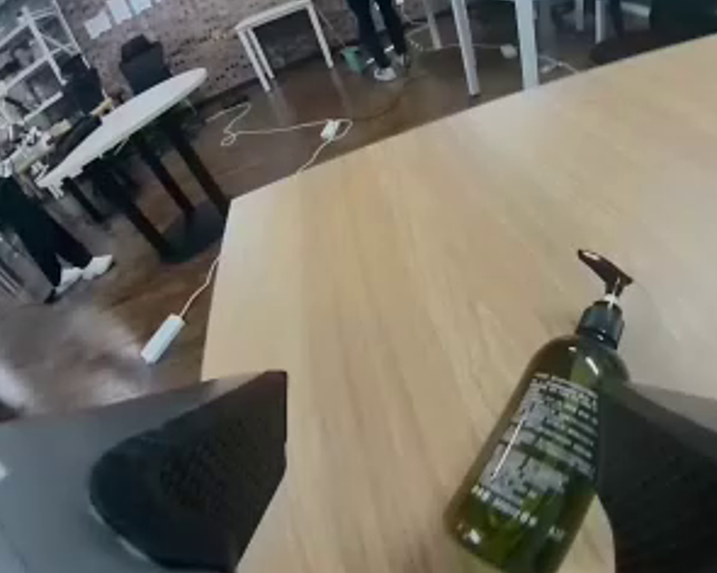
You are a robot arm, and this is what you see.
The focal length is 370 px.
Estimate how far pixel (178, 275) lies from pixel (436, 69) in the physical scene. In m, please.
1.995 m
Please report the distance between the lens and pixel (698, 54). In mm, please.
324 mm
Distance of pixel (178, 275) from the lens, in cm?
158.3 cm
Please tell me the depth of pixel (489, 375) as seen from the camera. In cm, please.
22.6 cm
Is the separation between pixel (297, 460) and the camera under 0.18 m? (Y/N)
N
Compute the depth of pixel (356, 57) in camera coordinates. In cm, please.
258.7 cm
